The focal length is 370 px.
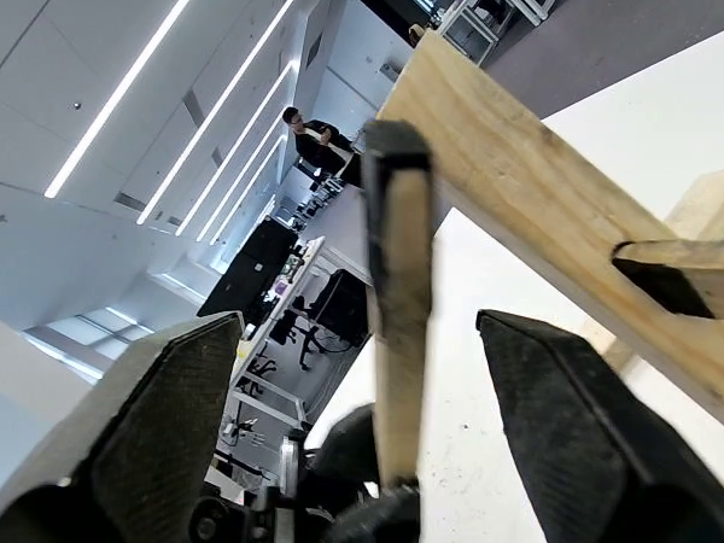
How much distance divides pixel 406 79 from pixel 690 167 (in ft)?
1.029

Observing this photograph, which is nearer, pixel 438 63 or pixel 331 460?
pixel 438 63

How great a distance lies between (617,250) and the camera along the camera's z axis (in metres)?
0.126

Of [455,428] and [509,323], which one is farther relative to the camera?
[455,428]

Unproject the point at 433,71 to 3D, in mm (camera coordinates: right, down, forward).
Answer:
(24, -66, 128)

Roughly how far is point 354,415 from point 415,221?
0.135 m

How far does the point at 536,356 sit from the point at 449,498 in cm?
30.9

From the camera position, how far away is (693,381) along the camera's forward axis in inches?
4.79

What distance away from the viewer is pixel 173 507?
0.064 m

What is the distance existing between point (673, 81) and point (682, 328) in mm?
399

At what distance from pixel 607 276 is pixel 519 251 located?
29 mm

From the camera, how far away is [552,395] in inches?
2.55

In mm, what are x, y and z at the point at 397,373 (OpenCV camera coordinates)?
(9, 27, 95)

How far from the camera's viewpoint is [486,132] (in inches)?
5.01

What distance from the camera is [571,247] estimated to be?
0.125 meters

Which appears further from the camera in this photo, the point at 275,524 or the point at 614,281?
the point at 275,524

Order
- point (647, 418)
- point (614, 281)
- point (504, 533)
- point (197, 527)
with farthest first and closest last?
point (504, 533) > point (197, 527) > point (614, 281) > point (647, 418)

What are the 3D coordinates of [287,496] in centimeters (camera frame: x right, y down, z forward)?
(-4.1, 12.4, 19.5)

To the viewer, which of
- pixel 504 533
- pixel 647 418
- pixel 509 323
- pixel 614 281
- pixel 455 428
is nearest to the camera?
pixel 647 418

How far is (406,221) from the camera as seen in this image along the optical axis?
3.20 inches

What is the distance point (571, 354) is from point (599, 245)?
0.078 m

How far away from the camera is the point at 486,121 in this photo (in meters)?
0.127

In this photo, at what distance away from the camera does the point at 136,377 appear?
62 mm
